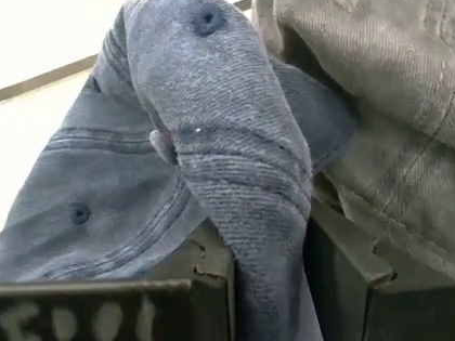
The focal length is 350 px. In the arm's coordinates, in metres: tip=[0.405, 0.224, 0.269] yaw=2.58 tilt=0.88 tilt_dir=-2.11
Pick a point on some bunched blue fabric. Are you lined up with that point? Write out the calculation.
Bunched blue fabric: pixel (242, 168)
Spot straight below the gripper: (276, 209)
Gap right in the picture ≈ -0.009 m
Gap up in the picture ≈ -0.002 m
Picture right, in the arm's axes = (cos(yaw), sin(yaw)) = (cos(2.58), sin(2.58)) = (-0.846, 0.533)
Picture up, in the arm's axes = (-sin(yaw), cos(yaw)) = (-0.533, -0.846)
Move = gap right × picture right + gap up × picture up = -0.009 × (-0.846, 0.533) + (-0.002) × (-0.533, -0.846) = (0.009, -0.003) m
Goal = tip + move = (0.405, 0.224) + (0.009, -0.003) = (0.414, 0.221) m
Distance to move = √(0.009² + (-0.003)²) = 0.009 m
Lined up (within 0.02 m)? 0.009 < 0.02, so yes
